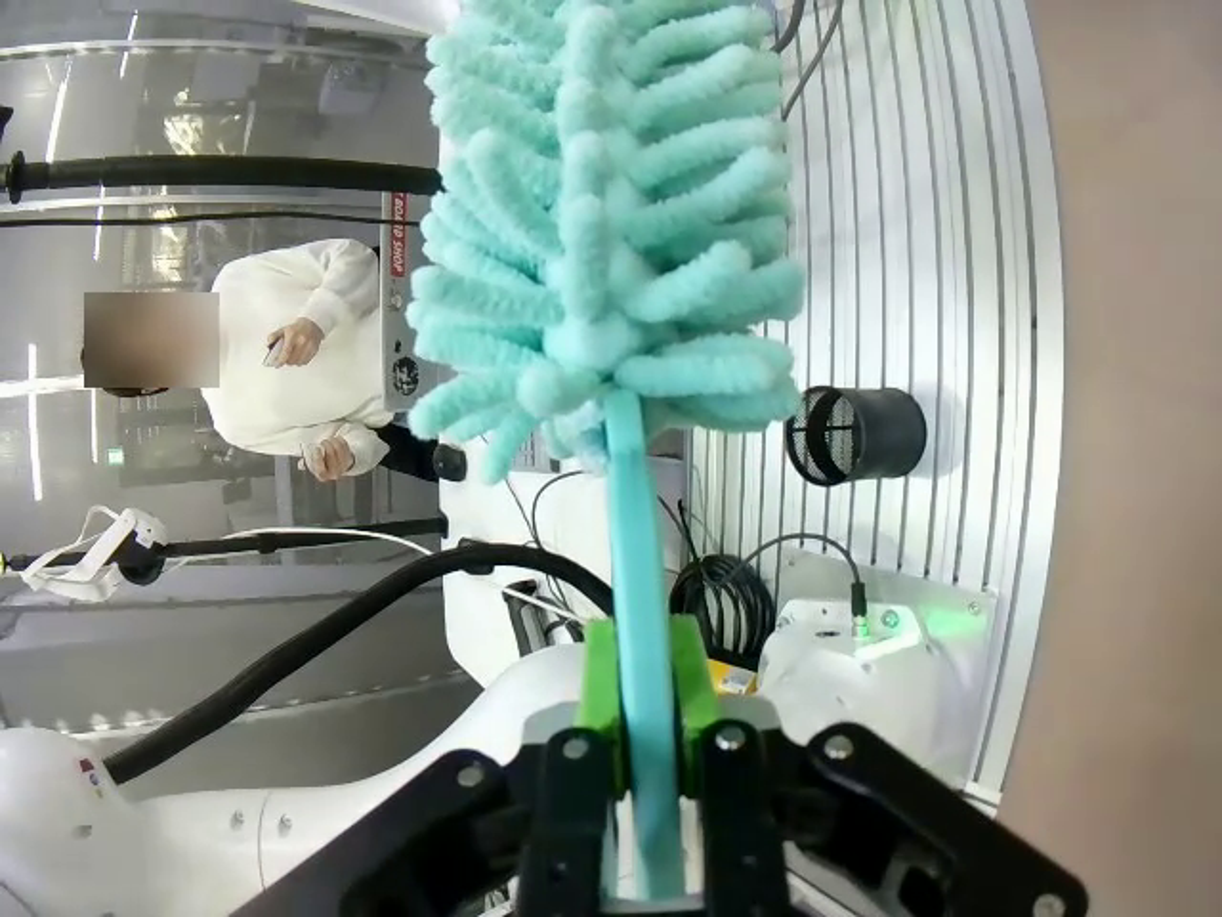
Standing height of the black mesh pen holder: 9.0 cm
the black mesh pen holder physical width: 7.2 cm
